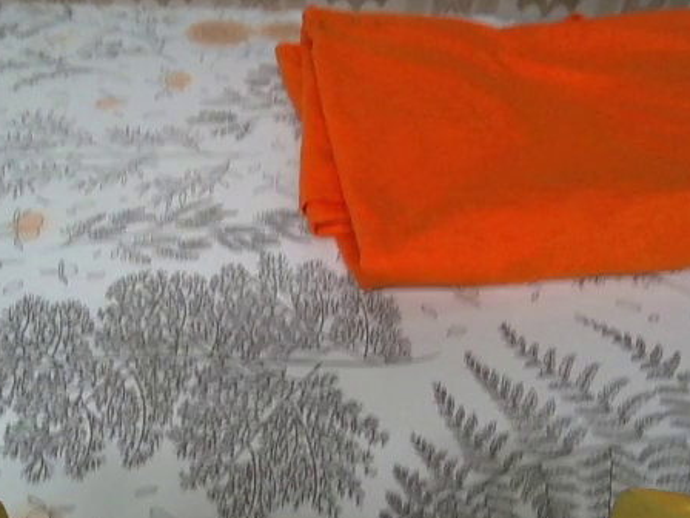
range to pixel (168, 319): 8.0 inches
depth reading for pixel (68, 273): 8.5 inches
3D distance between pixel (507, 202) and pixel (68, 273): 6.4 inches
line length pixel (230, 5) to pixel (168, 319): 12.5 inches
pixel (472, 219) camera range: 8.6 inches
